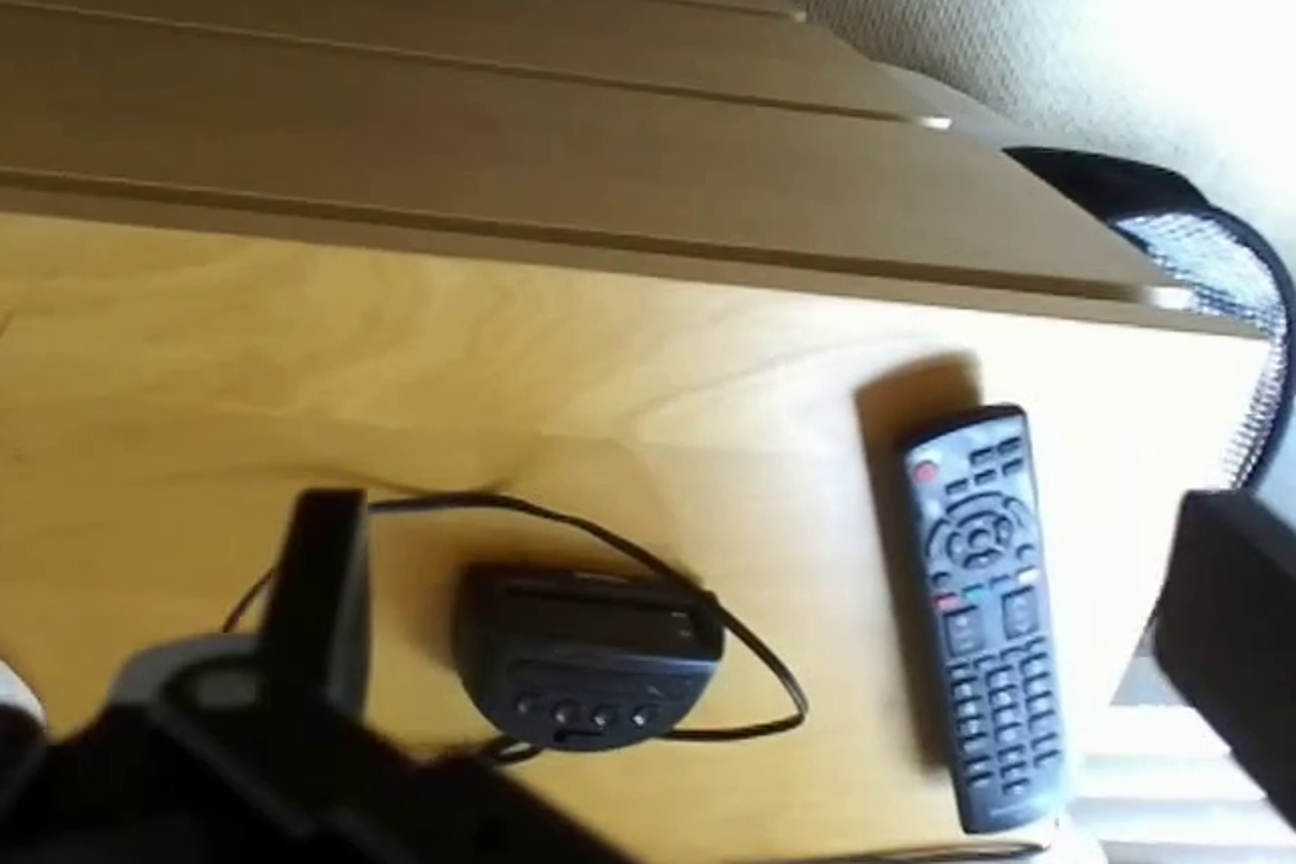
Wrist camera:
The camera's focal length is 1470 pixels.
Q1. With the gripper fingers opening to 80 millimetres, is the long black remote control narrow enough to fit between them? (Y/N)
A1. Y

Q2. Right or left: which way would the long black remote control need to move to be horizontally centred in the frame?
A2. left

